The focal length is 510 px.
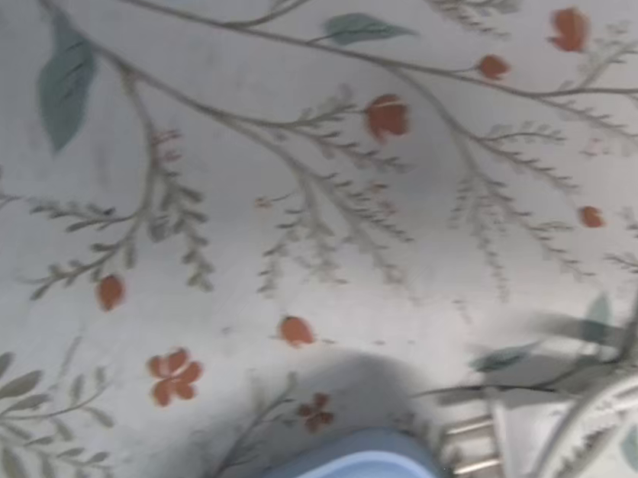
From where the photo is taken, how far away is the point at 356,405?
17.7 cm

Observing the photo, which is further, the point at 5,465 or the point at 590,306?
the point at 5,465

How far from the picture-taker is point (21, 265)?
0.194 m

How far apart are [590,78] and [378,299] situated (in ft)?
0.356

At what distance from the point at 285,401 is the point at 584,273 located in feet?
0.370

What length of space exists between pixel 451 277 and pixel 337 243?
0.132 ft

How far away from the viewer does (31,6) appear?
20.1 centimetres

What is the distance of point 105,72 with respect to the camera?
0.196m

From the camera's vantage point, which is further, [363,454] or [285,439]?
[285,439]

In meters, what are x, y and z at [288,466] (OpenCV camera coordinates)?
(-0.009, 0.068, 0.171)

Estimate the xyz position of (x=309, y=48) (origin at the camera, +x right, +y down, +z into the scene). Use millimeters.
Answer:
(0, -60, 189)

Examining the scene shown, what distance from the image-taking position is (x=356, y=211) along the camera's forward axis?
0.182 metres

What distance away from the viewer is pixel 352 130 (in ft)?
0.605

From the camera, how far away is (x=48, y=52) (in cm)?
19.9

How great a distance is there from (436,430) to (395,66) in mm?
119

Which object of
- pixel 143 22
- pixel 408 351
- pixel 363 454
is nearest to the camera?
pixel 363 454

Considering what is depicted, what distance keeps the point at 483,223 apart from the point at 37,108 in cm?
14.4

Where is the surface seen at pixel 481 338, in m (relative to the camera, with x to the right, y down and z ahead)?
(0.057, 0.033, 0.172)

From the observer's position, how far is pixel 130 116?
0.194m

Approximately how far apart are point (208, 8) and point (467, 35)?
3.38 inches

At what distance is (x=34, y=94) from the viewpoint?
0.198 m

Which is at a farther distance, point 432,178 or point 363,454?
point 432,178

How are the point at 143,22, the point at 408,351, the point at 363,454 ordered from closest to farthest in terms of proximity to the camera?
the point at 363,454, the point at 408,351, the point at 143,22
